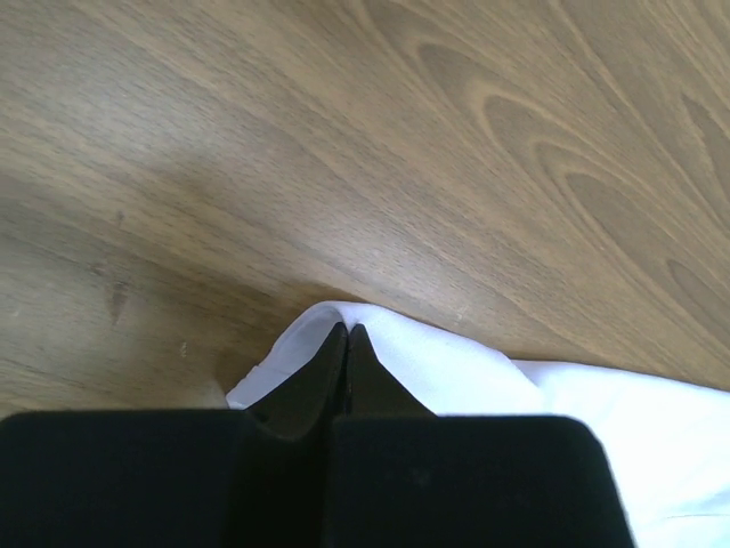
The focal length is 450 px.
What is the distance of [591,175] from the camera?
21.5cm

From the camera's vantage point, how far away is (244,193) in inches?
5.94

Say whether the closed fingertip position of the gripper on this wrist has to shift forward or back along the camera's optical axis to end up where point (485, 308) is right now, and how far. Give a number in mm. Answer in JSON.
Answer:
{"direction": "forward", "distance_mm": 52}

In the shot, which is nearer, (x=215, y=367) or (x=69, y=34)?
(x=69, y=34)

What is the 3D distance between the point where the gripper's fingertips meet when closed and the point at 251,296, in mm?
38

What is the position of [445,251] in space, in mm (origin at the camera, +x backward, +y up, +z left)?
(-188, 12, -32)

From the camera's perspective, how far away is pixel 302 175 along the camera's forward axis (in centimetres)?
15.8

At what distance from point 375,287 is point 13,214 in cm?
11.8

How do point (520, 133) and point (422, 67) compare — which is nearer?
point (422, 67)

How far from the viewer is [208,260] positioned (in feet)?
0.491

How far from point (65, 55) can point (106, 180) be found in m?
0.035

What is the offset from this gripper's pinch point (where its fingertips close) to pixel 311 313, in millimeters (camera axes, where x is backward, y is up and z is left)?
(-17, 6, 14)

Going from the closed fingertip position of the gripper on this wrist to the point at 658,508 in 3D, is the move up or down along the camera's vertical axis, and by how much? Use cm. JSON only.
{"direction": "down", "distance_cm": 12.8}

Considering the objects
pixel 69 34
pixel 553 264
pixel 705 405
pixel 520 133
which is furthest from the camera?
pixel 705 405

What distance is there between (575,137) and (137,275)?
0.634ft

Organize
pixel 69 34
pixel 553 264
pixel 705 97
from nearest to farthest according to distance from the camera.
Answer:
pixel 69 34 < pixel 553 264 < pixel 705 97

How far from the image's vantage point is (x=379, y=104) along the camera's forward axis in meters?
0.165

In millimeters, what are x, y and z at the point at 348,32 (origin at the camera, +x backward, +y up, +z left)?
(-156, 87, 7)

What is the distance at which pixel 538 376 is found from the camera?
8.56 inches

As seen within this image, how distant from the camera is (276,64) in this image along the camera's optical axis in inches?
5.82

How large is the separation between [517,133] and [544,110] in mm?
18

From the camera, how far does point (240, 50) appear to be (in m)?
0.143

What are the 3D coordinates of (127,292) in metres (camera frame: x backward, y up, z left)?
(-0.141, -0.004, 0.077)

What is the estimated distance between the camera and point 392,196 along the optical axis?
0.569 feet

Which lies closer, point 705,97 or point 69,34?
point 69,34

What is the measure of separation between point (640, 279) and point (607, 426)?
0.275 ft

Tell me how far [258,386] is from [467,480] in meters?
0.139
